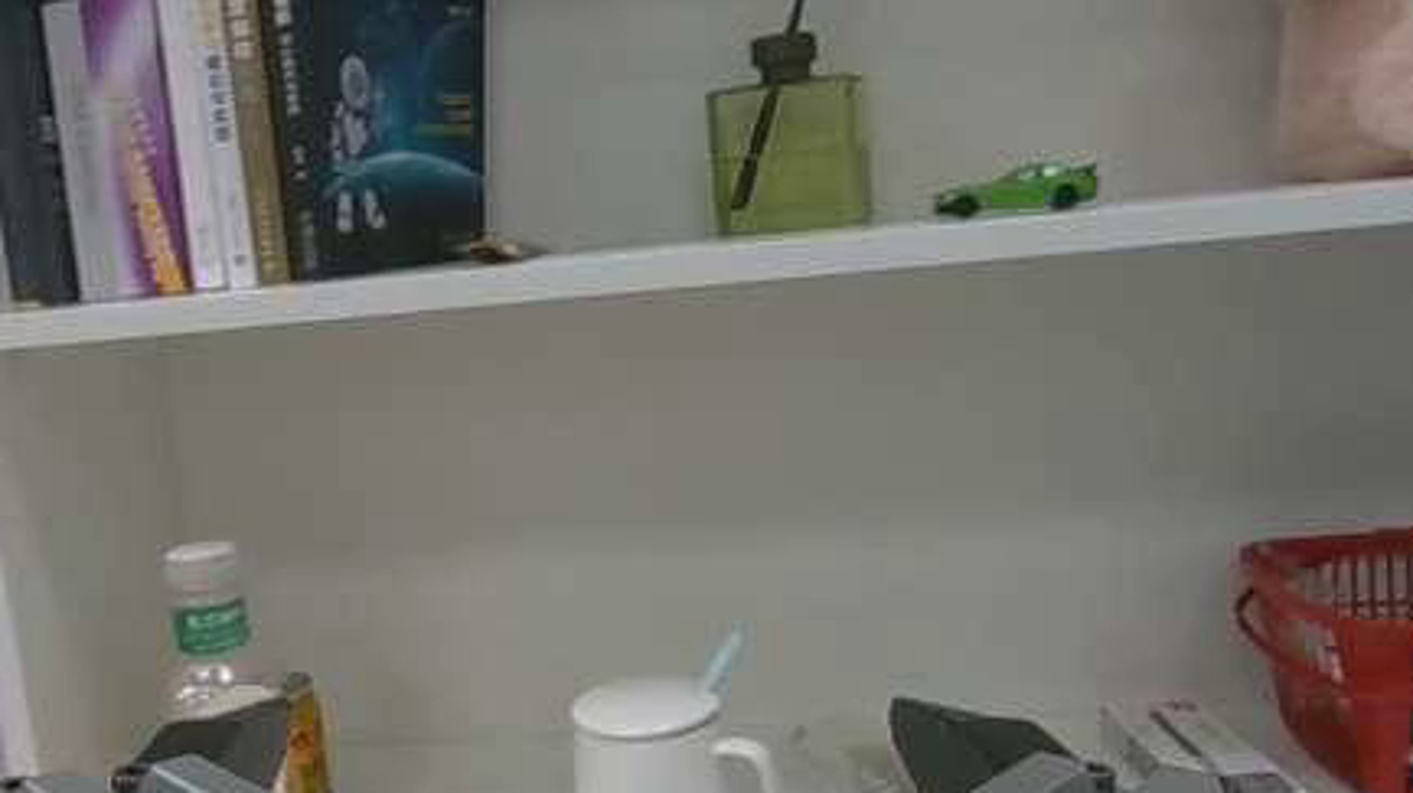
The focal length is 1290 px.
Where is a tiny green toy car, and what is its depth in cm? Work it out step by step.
Position in the image: (1016, 190)
Endpoints: (937, 192), (1096, 184)
Apparent span = √((1096 − 937)² + (192 − 184)²) = 159 px
Actual span ≈ 3.2 cm
Depth = focal length × actual span ÷ apparent span = 1290 × 3.2 ÷ 159 = 26.0 cm
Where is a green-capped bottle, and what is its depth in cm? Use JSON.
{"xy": [213, 657], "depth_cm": 28.7}
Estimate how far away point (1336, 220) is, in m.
0.22
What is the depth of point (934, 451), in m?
0.34
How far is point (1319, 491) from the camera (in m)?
0.33
